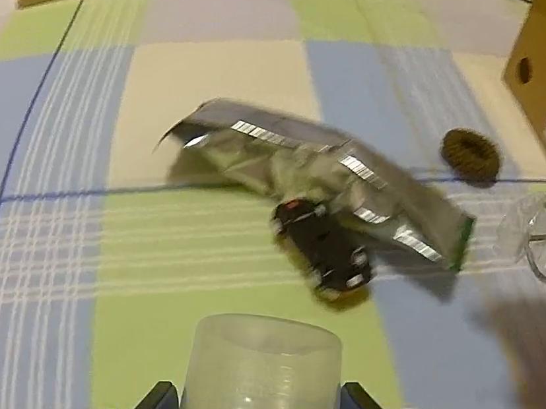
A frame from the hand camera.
Input: Which object has the smaller footprint in reality, the silver foil pouch or the black toy car?
Output: the black toy car
Input: quick one: in the image, would the black toy car go down or up to get to the silver foil pouch?
Output: up
